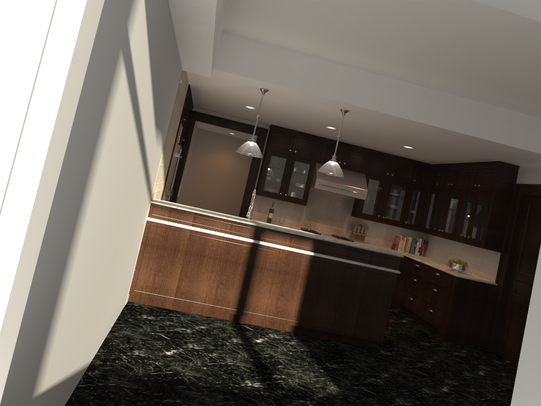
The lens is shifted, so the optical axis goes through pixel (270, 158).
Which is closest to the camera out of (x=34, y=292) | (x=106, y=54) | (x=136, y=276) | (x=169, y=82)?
(x=34, y=292)

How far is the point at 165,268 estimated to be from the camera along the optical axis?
4903mm

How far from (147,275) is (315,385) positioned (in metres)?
2.06

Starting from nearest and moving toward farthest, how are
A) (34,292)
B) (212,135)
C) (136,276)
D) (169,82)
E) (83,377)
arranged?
1. (34,292)
2. (83,377)
3. (169,82)
4. (136,276)
5. (212,135)

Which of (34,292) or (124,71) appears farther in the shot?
(124,71)

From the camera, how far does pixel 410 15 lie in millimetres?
3536

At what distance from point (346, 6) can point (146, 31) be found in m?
1.78

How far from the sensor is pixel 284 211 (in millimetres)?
8443

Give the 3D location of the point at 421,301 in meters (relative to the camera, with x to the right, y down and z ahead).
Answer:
(2.33, 2.20, 7.22)

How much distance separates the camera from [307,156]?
8232 mm

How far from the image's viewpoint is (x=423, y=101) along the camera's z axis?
17.3 feet

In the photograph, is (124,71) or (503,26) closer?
(124,71)

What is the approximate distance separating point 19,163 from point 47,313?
39.4 inches

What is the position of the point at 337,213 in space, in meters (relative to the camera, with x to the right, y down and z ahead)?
(1.24, 1.00, 8.58)

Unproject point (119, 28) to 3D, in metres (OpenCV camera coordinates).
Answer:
(-0.62, -0.53, 1.90)

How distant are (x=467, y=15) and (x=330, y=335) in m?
3.61

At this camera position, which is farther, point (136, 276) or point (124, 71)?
point (136, 276)

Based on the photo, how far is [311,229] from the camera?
8503 millimetres

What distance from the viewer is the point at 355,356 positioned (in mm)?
4820

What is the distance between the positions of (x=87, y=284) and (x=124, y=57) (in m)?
1.24

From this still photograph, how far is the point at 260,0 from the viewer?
3917mm

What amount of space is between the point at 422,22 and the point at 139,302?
3.86m

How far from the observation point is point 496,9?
3.15m
